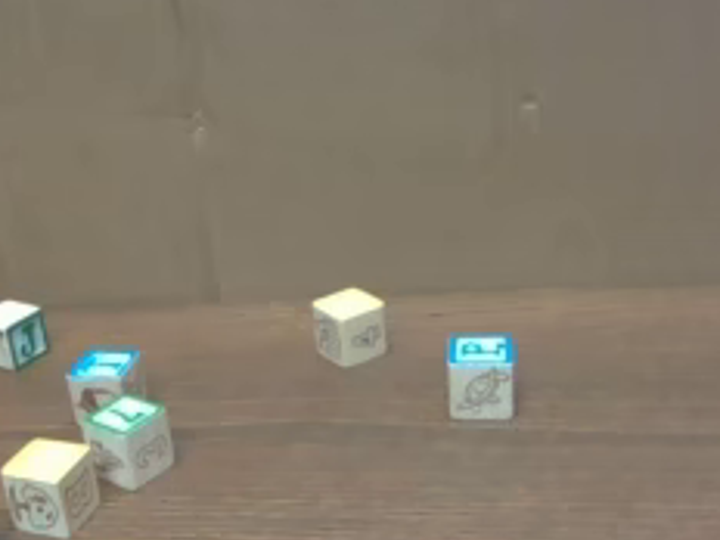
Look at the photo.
Question: Depth reading at the spot at <32, 299>?
A: 67.0 centimeters
B: 42.8 centimeters
Answer: A

Question: Find the real distance, not the image one, between the spot at <277, 454> and the spot at <234, 125>.
A: 22.3 centimeters
B: 47.5 centimeters
C: 101.0 centimeters
Answer: A

Question: how much farther is the spot at <352, 141> compared to the spot at <277, 454>
A: 21.2 centimeters
B: 13.1 centimeters
Answer: B

Question: Tell me how far it is between the spot at <32, 299> and the spot at <560, 197>.
A: 19.5 centimeters
B: 34.9 centimeters
Answer: B

Question: Depth comparison between the spot at <336, 498> and the spot at <560, 197>: which is farther?
A: the spot at <336, 498>
B: the spot at <560, 197>
Answer: B

Question: Compute the depth of the spot at <234, 125> in camera coordinates.
A: 117.3 centimeters
B: 61.2 centimeters
Answer: B

